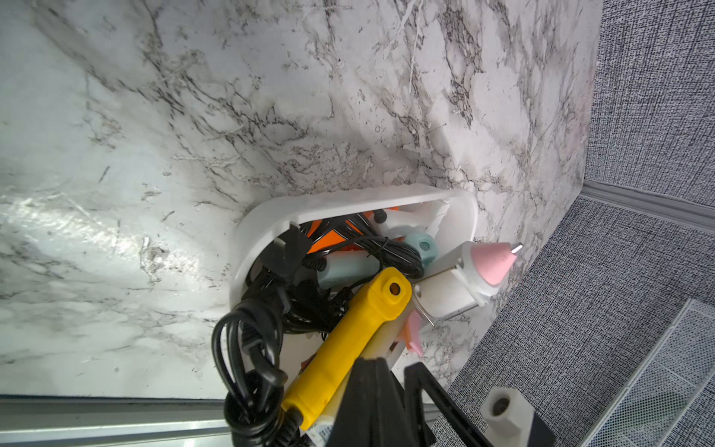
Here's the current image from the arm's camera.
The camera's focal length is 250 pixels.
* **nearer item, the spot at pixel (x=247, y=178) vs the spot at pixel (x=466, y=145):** spot at pixel (x=247, y=178)
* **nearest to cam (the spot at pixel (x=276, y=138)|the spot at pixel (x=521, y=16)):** spot at pixel (x=276, y=138)
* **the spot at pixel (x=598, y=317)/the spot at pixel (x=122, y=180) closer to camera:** spot at pixel (x=122, y=180)
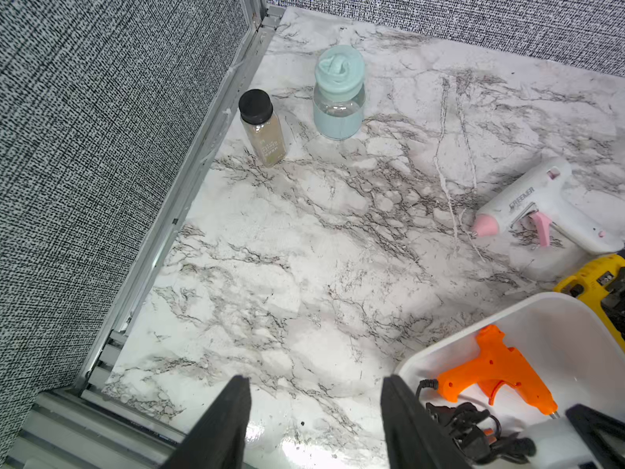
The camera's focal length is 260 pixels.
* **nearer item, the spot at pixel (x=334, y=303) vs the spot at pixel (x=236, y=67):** spot at pixel (x=334, y=303)
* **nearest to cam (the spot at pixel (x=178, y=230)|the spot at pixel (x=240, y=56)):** spot at pixel (x=178, y=230)
